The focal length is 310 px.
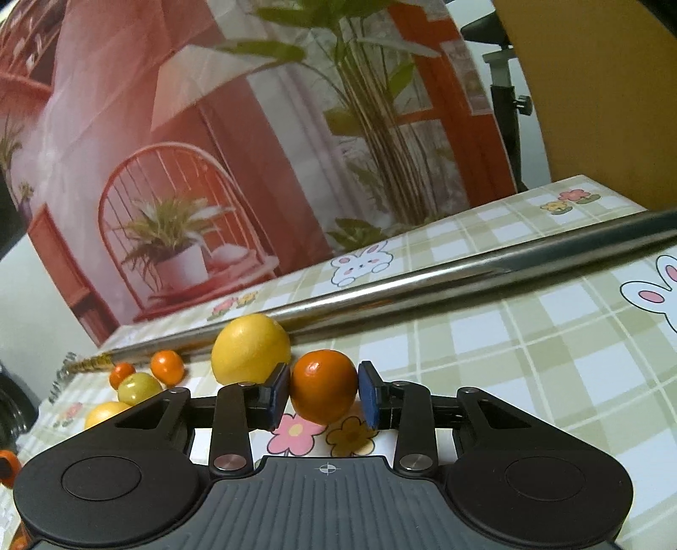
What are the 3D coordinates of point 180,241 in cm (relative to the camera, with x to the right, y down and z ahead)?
(-32.3, -12.3, 64.8)

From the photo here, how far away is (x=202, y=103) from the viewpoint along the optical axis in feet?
1.605

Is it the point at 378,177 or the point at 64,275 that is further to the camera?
the point at 64,275

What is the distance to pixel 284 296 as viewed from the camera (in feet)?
1.219

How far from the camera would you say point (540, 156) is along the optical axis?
64.2 cm

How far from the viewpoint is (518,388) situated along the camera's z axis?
0.455ft

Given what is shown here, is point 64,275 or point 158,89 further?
point 64,275

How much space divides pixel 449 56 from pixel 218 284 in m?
0.672

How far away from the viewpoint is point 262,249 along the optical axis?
646 mm

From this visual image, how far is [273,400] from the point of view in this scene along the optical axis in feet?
0.333

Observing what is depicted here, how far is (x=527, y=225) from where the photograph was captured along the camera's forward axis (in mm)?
263

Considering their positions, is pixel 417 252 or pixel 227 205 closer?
pixel 417 252

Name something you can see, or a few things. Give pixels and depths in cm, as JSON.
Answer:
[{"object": "small smooth orange tangerine", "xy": [324, 391], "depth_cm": 12.5}, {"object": "bench", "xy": [550, 360], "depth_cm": 14.0}, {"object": "large yellow lemon-like fruit", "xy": [251, 348], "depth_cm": 20.8}]

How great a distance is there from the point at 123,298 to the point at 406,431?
2.925 ft

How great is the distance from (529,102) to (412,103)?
387 millimetres

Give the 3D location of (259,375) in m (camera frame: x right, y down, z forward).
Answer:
(-0.045, 0.053, 0.208)

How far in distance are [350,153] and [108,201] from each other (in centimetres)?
56.8

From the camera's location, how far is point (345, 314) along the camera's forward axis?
244mm
